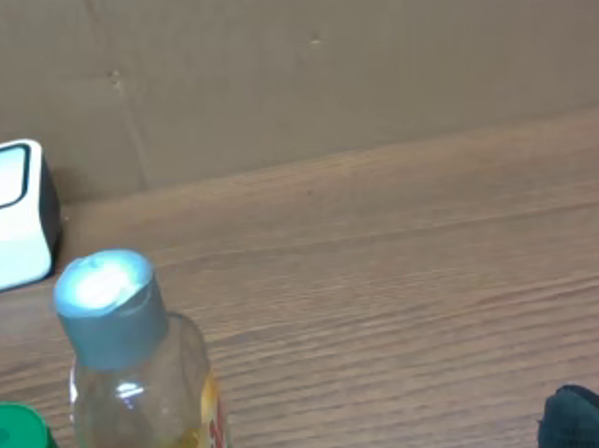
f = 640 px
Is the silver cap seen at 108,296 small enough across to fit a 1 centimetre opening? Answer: Nope.
